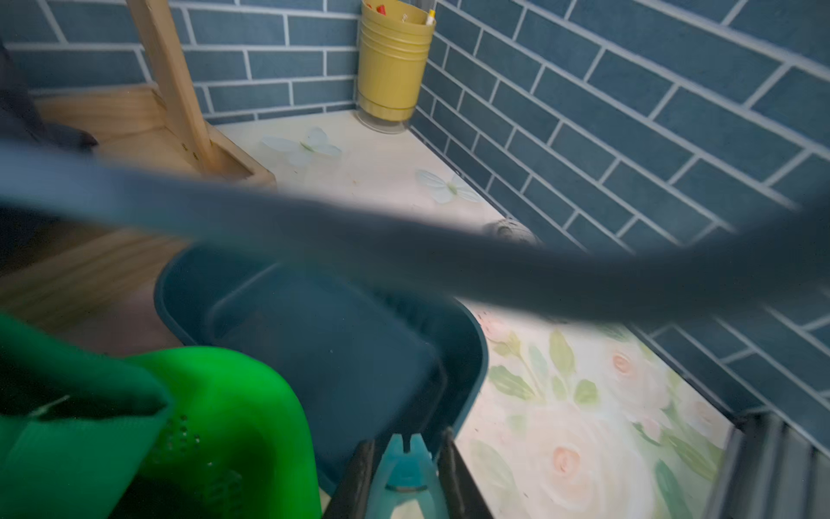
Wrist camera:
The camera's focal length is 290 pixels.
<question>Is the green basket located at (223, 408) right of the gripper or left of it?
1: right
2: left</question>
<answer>2</answer>
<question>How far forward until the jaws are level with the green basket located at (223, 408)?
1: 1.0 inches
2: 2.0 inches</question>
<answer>2</answer>
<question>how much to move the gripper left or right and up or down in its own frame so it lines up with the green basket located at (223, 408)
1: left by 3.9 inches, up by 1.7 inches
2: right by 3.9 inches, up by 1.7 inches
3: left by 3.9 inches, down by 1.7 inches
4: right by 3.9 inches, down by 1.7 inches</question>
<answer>3</answer>
